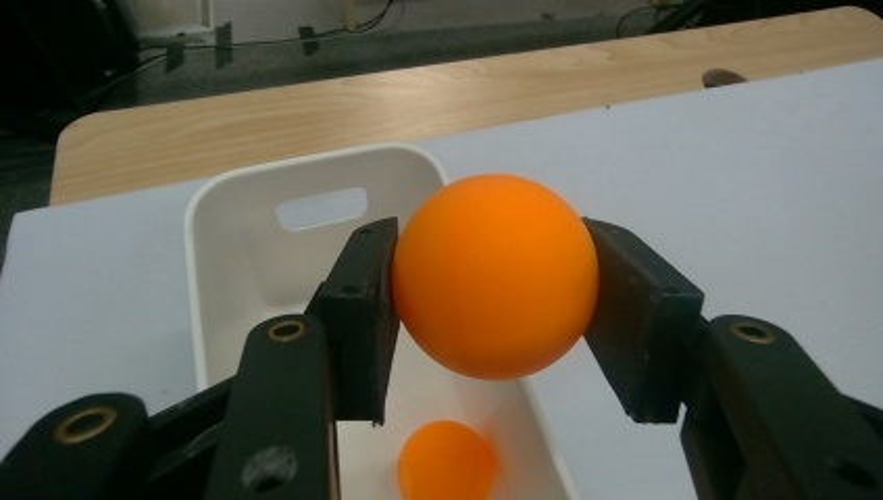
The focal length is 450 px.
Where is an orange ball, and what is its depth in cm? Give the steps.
Position in the image: (494, 259)
Edges: (392, 277), (596, 277)
Span in pixels = 596 - 392 = 204 px
Physical span ~ 4.0 cm
Depth = focal length * physical span / span in pixels = 450 * 4.0 / 204 = 8.8 cm
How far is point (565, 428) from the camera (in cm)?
23.0
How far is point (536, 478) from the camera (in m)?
0.148
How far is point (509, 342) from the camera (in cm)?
8.2
